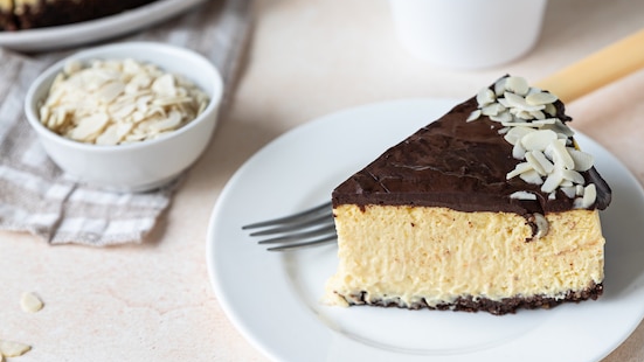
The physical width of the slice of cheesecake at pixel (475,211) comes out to 3.2 in.
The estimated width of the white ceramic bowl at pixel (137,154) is 3.1 in.
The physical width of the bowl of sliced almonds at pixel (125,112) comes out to 3.3 in.
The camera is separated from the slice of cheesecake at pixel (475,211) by 22.8 in.
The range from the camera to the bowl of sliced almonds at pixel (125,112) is 25.7 in.
